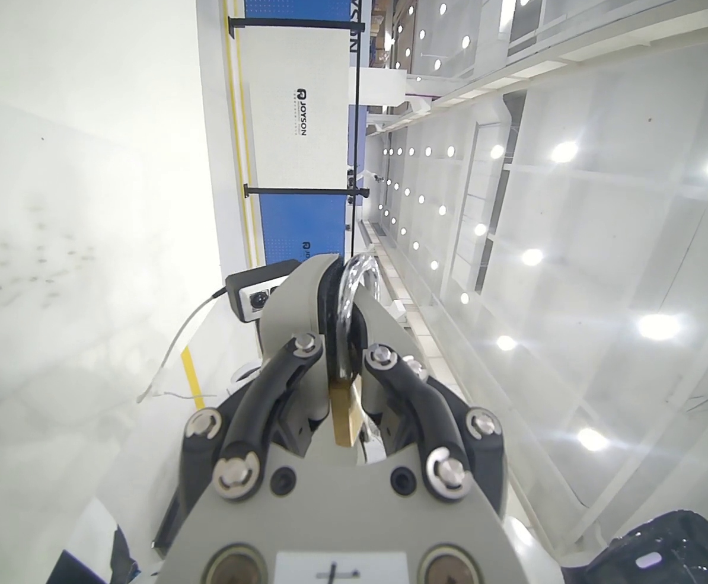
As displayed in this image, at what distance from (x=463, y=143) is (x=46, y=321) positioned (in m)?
9.311

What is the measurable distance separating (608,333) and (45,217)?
6.905 meters

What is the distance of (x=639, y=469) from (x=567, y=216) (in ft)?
15.888

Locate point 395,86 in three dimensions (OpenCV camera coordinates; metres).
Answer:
(1.149, -5.709, 7.612)

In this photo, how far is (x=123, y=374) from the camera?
1.033ft

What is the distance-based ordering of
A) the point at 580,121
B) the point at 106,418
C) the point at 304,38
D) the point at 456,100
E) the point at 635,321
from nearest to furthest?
the point at 106,418, the point at 304,38, the point at 635,321, the point at 580,121, the point at 456,100

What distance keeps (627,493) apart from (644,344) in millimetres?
2913

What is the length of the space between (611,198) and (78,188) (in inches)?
267.74

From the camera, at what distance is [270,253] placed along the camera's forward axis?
336.4cm

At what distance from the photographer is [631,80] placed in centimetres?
414.9

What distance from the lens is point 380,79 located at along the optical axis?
747.8 centimetres

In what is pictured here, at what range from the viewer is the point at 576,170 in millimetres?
5279

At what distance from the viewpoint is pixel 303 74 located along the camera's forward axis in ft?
8.260

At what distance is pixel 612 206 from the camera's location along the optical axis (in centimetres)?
477.9

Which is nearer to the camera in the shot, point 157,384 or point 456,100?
point 157,384

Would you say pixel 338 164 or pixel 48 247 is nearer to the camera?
pixel 48 247

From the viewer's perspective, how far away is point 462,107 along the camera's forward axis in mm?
7804

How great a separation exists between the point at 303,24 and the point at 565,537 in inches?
389.35

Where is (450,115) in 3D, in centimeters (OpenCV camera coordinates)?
(289.9, -529.1, 828.1)

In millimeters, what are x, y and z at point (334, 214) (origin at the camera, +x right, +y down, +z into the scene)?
(-224, -875, 3197)

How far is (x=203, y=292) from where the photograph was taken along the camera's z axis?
1.759 feet

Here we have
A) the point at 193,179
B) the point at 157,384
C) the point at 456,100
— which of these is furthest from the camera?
the point at 456,100

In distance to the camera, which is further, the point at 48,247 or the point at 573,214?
the point at 573,214
